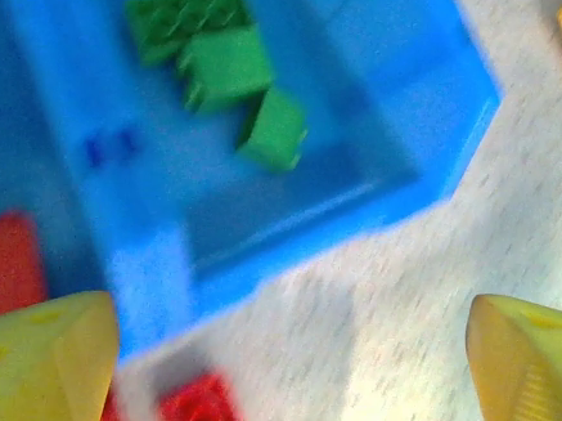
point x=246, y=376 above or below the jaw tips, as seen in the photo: below
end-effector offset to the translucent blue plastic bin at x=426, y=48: 59 millimeters to the right, 7 millimeters up, 149 millimeters forward
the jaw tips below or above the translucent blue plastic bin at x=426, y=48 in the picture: below
